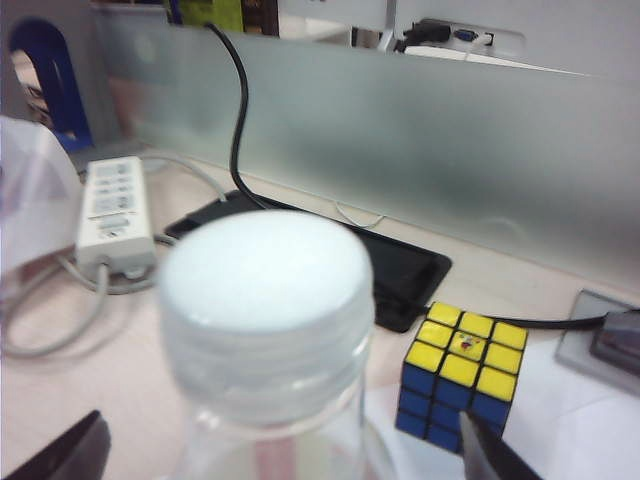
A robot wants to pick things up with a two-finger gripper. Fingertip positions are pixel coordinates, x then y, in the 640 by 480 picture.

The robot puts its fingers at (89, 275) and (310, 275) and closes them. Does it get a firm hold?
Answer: No

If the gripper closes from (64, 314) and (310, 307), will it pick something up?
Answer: No

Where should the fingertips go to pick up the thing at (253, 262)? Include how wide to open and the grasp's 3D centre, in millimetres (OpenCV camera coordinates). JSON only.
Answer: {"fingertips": [[128, 393], [413, 357]], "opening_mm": 61, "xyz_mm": [-10, 29, 98]}

